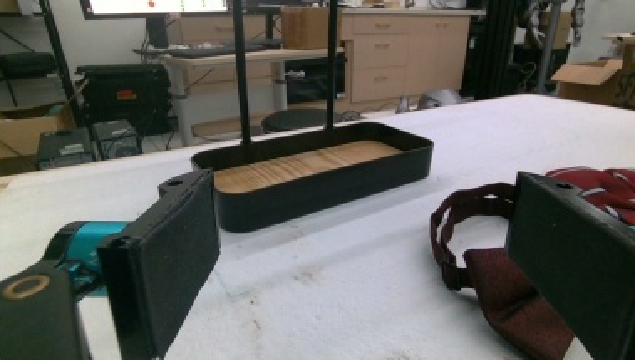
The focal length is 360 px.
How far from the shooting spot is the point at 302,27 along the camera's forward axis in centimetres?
161.4

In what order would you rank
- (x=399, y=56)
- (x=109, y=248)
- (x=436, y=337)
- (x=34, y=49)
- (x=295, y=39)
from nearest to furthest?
(x=109, y=248), (x=436, y=337), (x=295, y=39), (x=34, y=49), (x=399, y=56)

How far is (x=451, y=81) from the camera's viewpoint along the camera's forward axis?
3.390m

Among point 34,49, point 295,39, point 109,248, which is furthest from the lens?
point 34,49

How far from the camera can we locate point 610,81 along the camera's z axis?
1.854m

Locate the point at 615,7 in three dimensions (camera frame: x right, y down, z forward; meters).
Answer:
(3.479, -2.012, 4.074)

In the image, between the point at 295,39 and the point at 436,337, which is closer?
the point at 436,337

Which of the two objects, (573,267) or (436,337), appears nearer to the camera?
(573,267)

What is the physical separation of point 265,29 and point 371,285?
2.188 m

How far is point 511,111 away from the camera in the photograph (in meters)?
0.556

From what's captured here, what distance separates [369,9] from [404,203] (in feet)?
9.244

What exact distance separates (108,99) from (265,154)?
2.564m

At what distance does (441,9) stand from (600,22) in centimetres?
259.5

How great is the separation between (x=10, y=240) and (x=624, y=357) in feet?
1.045

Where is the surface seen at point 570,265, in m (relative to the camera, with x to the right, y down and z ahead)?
(0.053, 0.018, 0.074)

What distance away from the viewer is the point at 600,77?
6.008 ft

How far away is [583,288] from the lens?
70 mm

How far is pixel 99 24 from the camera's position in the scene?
2.592 meters

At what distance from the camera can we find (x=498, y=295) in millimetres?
163

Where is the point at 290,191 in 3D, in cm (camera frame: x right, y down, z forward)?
(-1.8, 0.8, 25.4)

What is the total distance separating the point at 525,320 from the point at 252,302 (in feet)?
0.421

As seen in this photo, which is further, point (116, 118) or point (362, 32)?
point (362, 32)

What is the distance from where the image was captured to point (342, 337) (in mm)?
168
